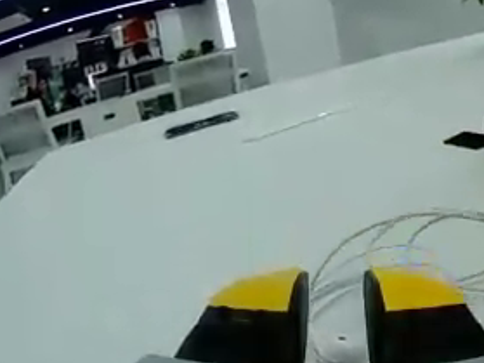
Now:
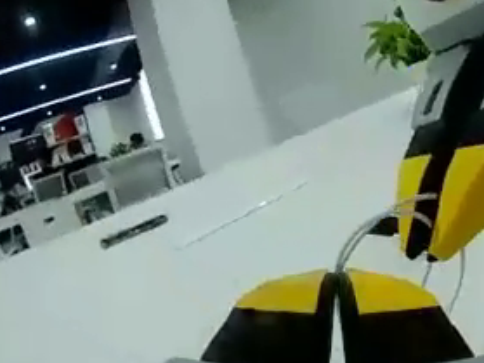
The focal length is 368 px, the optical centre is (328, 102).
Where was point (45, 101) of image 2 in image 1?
[117, 4]
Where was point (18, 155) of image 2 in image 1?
[84, 55]
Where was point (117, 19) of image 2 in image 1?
out of view
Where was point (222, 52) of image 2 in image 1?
out of view
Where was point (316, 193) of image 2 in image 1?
[404, 109]
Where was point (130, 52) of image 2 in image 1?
out of view
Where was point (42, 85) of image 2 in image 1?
out of view
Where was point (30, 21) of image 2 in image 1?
out of view
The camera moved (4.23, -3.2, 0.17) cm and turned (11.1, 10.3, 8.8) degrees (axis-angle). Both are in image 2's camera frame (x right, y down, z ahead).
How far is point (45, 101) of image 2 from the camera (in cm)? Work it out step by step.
In image 1: (117, 4)
Lens distortion: too large to triangulate
Depth ≈ 453.4 cm
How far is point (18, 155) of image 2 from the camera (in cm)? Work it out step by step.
In image 1: (84, 55)
Lens distortion: too large to triangulate
Depth ≈ 327.3 cm
